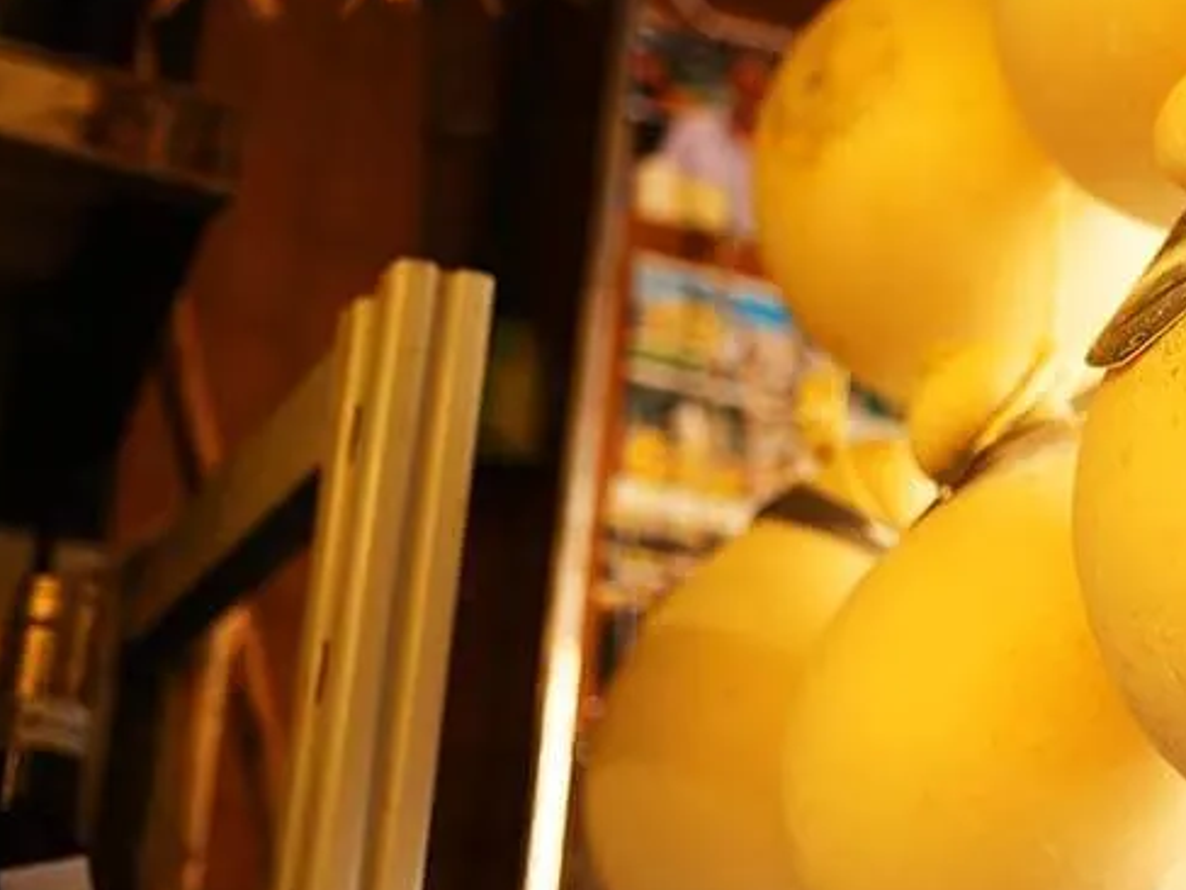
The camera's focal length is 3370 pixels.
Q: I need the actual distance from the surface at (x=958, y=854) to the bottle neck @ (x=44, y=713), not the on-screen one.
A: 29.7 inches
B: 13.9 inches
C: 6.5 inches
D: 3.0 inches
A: B
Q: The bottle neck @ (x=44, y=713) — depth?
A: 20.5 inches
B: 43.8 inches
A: B
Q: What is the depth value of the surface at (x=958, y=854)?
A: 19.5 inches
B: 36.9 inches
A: B
